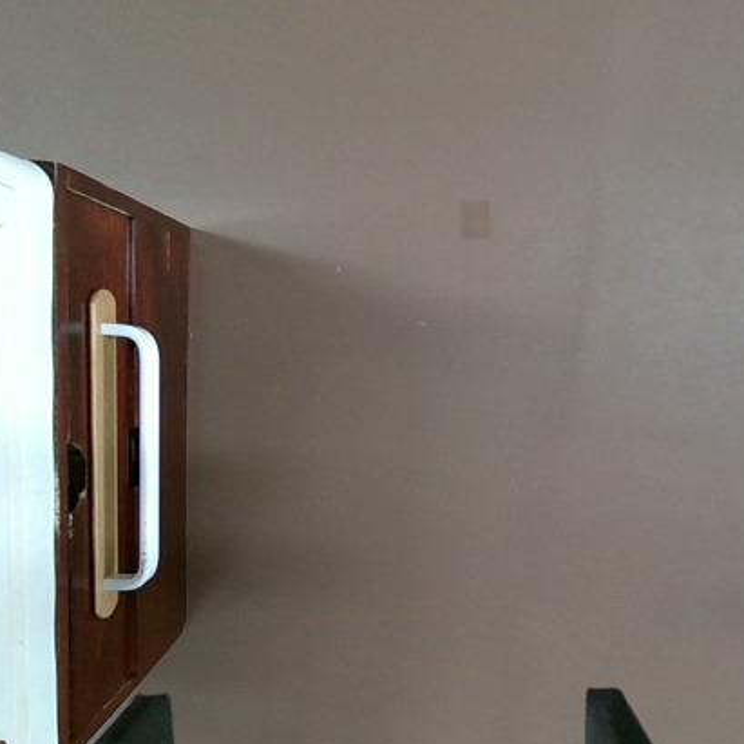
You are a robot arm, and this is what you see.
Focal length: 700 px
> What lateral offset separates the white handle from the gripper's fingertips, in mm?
Left 174 mm.
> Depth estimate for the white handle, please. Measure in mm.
425 mm.
